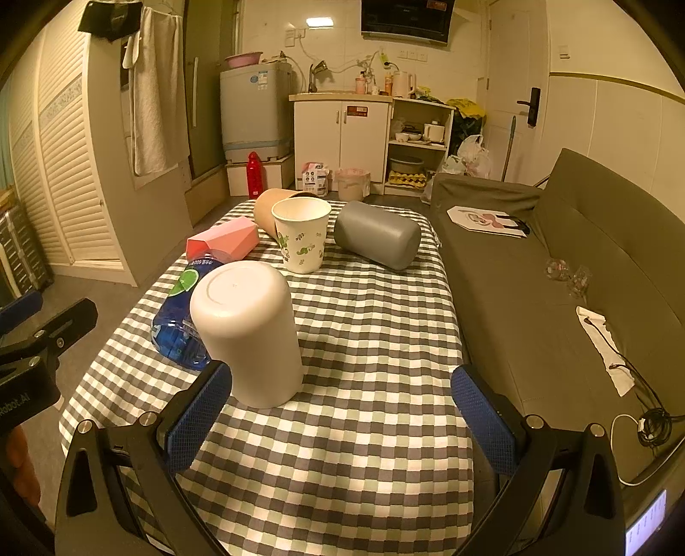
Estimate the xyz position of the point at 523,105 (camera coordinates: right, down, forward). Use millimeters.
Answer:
(1146, -1152, 1074)

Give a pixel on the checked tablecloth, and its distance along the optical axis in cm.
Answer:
(364, 385), 21.6 cm

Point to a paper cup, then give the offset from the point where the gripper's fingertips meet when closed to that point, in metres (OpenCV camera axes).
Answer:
[302,238], offset (-0.048, -0.093, 0.170)

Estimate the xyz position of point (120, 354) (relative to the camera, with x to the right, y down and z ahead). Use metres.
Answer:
(-0.254, 0.078, 0.215)

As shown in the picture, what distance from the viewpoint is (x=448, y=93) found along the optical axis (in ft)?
5.657

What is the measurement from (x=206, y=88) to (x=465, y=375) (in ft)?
7.172

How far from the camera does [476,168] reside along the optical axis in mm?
1704

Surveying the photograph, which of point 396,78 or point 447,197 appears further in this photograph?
point 396,78

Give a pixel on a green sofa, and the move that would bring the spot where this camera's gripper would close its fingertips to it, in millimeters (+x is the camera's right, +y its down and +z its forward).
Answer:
(524, 299), offset (520, 0, 498)

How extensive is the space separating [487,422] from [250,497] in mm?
168

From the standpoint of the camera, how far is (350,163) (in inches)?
74.78

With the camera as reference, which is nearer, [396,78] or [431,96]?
[396,78]

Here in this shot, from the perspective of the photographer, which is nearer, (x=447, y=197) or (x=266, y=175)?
(x=447, y=197)

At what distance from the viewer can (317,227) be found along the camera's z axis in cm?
29.8

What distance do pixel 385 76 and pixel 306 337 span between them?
227.4 centimetres

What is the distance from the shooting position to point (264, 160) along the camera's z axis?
6.046 feet

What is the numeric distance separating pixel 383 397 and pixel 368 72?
2.449m

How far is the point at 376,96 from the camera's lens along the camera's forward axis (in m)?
1.551

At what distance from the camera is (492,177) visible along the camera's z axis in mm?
1617

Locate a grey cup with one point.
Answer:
[376,240]

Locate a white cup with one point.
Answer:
(248, 338)

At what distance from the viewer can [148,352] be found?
0.224 metres

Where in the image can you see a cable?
[652,429]
